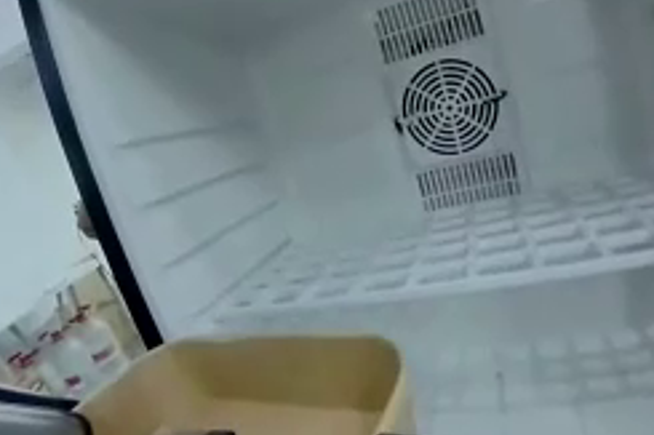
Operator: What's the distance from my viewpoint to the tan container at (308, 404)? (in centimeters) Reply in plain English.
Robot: 17.6 cm from the camera.
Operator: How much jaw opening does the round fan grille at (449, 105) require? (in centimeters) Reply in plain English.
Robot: I'd estimate 8.0 cm.
